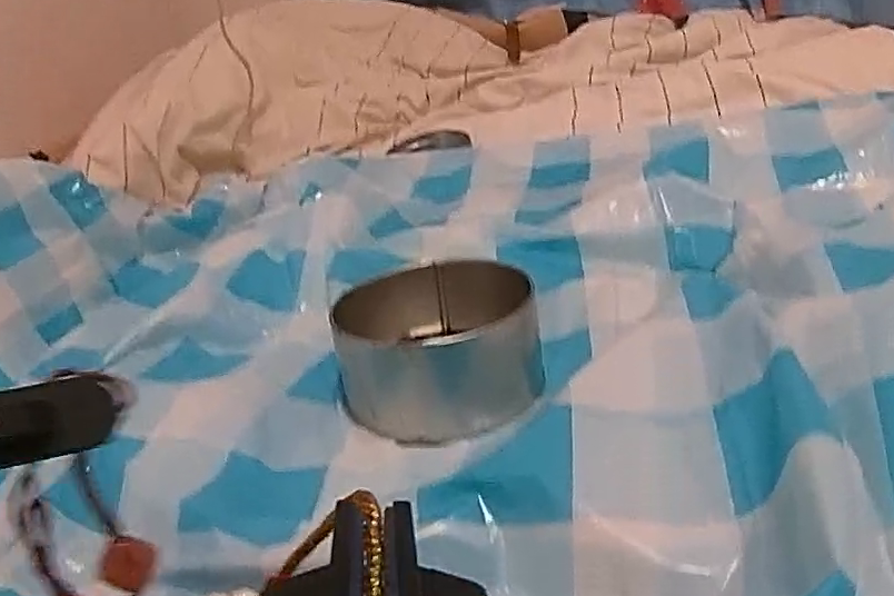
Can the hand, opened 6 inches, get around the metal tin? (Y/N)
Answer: Y
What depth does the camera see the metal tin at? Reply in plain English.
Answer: The range from the camera to the metal tin is 11.3 inches.
